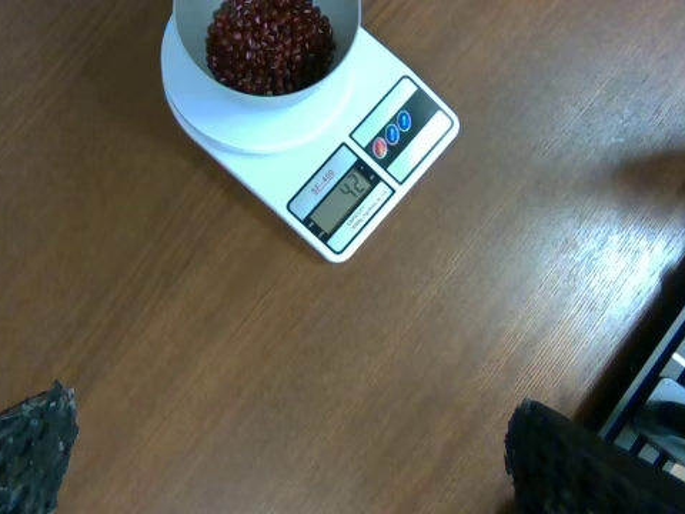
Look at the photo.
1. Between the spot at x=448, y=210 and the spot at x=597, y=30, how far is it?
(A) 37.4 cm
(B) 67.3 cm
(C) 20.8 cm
C
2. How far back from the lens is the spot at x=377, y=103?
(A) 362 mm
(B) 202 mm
A
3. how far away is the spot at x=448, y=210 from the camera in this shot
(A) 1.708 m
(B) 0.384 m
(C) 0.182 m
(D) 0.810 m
B
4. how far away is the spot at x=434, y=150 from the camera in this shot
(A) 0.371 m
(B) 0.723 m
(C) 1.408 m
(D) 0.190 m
A
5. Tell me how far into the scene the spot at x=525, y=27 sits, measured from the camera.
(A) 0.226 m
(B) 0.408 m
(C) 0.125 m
B
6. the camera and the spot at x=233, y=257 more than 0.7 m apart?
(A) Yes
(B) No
B
